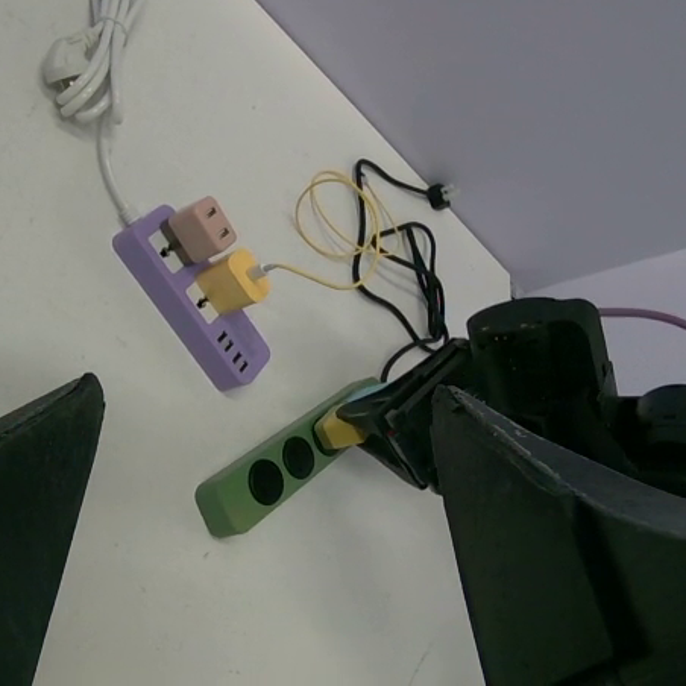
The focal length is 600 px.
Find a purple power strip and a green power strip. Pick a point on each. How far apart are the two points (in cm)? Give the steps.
Purple power strip: at (225, 345), depth: about 48.7 cm
Green power strip: at (263, 480), depth: about 48.3 cm
Offset across the image: about 11.4 cm
Depth offset = 48.7 - 48.3 = 0.4 cm
Total distance = sqrt(offset across the image^2 + depth offset^2) = sqrt(11.4^2 + 0.4^2) = 11.4 cm
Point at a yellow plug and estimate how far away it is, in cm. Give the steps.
Position in the image: (232, 283)
Opposite edges: (218, 259), (247, 306)
Size in the image = sqrt((247 - 218)^2 + (306 - 259)^2) = 55 px
Real size: about 4.2 cm
Distance = focal length * real size / size in the image = 600 * 4.2 / 55 = 45.8 cm
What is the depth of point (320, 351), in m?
0.62
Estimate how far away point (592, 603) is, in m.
0.07
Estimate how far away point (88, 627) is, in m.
0.38
